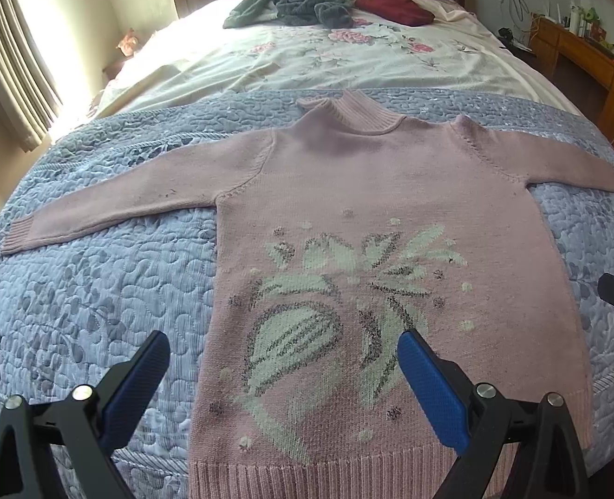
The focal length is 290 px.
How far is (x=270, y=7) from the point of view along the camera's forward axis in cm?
88.3

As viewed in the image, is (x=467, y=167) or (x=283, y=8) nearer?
(x=467, y=167)

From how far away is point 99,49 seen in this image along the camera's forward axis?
108.2 centimetres

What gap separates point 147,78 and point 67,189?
0.449 m

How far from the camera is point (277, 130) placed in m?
0.454

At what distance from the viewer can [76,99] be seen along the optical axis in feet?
3.233

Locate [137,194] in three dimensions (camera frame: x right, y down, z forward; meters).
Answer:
(-0.251, -0.083, 0.366)

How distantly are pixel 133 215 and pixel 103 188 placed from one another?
0.425 ft

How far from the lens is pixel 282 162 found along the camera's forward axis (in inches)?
16.07

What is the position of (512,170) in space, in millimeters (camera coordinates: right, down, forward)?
(335, -126, 360)

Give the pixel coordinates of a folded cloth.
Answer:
(395, 9)

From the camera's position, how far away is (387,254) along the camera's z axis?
0.293 metres

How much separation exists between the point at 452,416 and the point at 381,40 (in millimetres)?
1017

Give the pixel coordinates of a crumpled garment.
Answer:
(297, 3)

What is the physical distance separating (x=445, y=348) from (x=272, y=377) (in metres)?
0.158

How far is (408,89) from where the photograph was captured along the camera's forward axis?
1.790 ft

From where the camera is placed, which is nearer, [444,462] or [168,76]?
[444,462]

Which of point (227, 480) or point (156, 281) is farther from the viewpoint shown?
point (156, 281)

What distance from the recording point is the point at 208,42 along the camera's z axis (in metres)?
0.824
